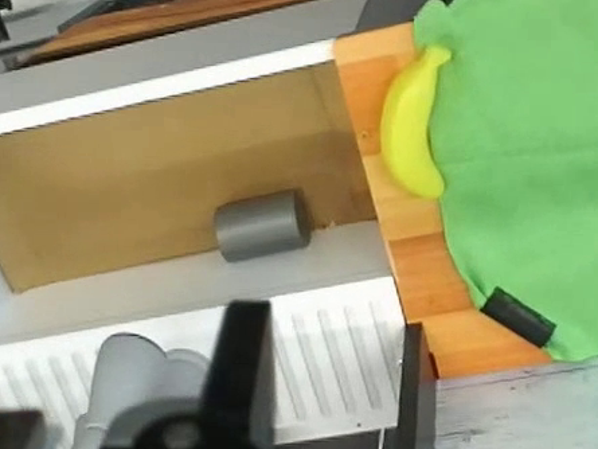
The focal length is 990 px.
Q: How far is pixel column 32, row 133 from the yellow banana at column 411, row 123?
A: 32.0 centimeters.
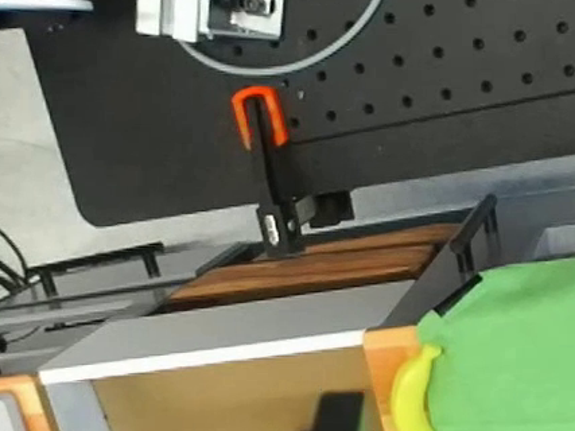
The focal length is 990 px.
Q: How far is pixel column 519, row 186 from pixel column 366, row 131?
A: 70.9 centimeters.
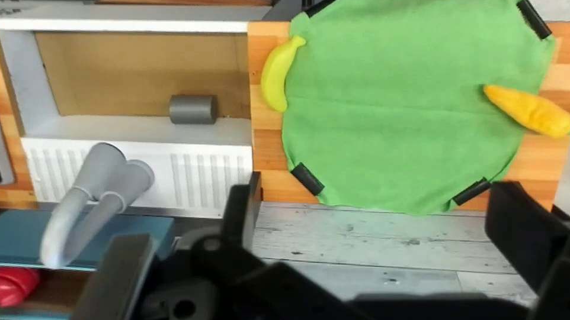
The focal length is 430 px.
Q: How far is the sink at column 124, row 26 from pixel column 167, row 287?
A: 53.3 centimeters.
